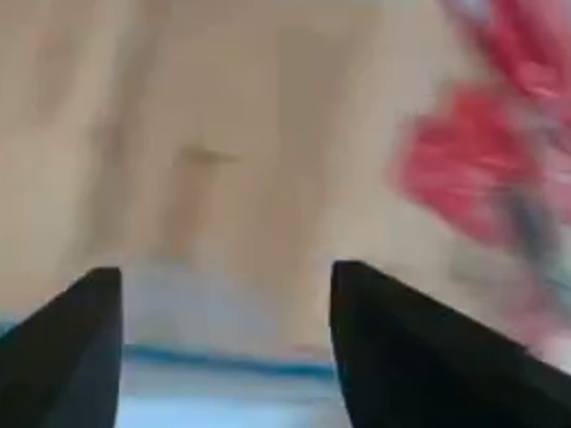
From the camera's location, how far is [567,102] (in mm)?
499

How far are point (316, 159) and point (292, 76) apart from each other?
0.147ft

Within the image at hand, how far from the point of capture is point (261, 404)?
35.3 centimetres

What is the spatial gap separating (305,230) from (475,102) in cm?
14.9

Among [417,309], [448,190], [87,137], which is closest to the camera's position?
[417,309]

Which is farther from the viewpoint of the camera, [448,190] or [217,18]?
[448,190]

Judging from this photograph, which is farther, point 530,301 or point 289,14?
point 530,301

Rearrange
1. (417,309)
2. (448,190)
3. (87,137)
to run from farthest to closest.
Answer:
1. (448,190)
2. (87,137)
3. (417,309)

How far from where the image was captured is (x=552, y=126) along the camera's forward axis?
491mm

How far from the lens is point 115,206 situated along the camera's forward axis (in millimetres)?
309

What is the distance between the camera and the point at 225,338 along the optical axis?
0.34 meters

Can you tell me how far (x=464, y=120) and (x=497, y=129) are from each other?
29mm

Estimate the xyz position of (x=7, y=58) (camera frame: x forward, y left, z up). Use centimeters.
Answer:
(28.1, 11.5, 6.4)

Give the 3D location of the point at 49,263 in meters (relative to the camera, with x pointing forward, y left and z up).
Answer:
(0.291, 0.099, -0.021)

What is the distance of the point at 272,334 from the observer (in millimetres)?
359

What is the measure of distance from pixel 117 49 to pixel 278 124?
93 mm

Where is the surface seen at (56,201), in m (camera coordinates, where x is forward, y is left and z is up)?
(0.293, 0.097, 0.005)

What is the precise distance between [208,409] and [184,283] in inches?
2.35

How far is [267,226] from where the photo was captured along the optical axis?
359 millimetres

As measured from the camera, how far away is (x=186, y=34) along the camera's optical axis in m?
0.33

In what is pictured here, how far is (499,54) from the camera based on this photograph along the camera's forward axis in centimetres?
46.5

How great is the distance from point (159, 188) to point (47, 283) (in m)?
0.07

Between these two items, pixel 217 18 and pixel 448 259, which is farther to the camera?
pixel 448 259
